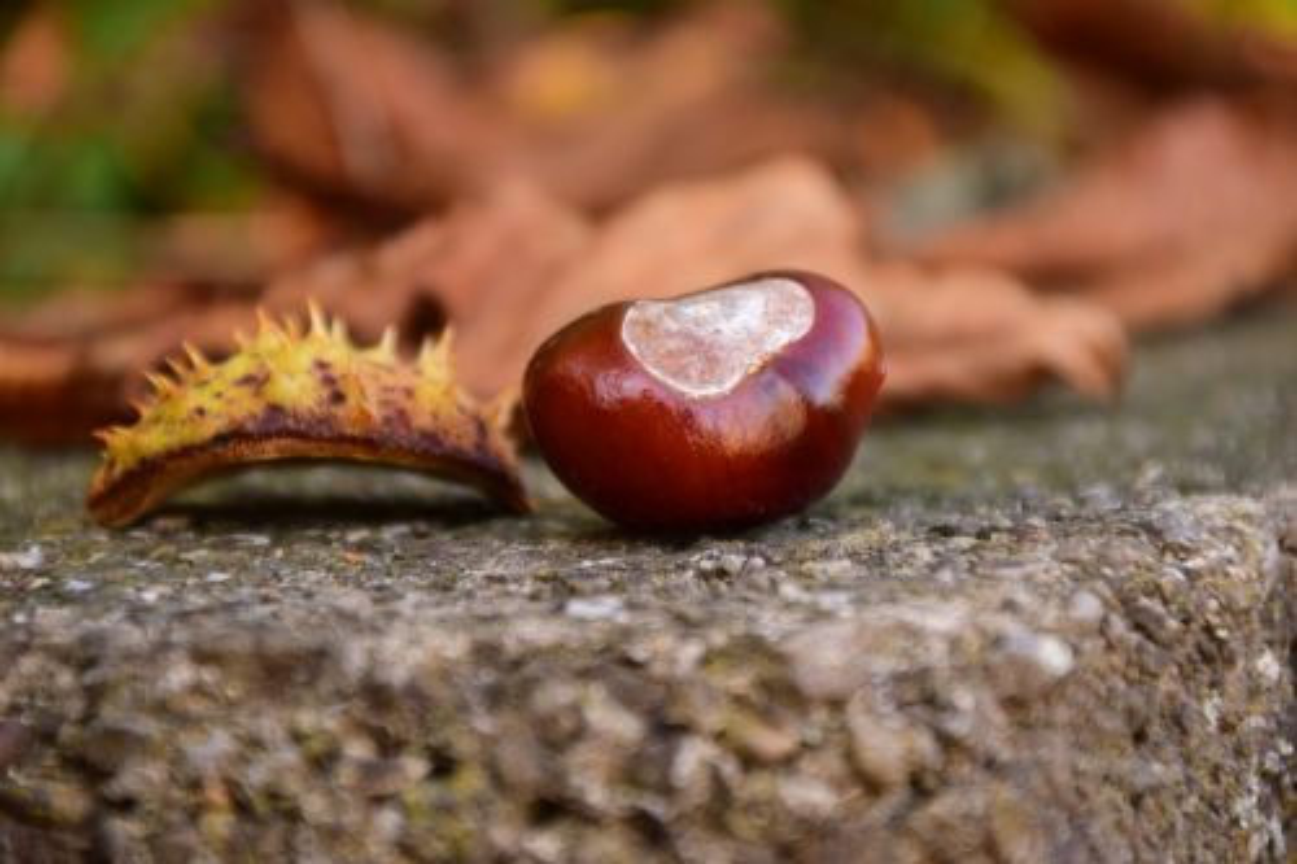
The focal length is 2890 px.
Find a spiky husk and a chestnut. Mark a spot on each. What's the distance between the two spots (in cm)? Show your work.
Spiky husk: pixel (304, 416), depth ≈ 27.1 cm
Chestnut: pixel (706, 400), depth ≈ 26.3 cm
Difference in the image plane ≈ 3.8 cm
Depth difference = 27.1 - 26.3 = 0.8 cm
Straight-line distance = √(difference in the image plane² + depth difference²) = √(3.8² + 0.8²) = 3.9 cm
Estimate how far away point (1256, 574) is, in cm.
26.4
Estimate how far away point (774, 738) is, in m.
0.235
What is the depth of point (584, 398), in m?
0.265
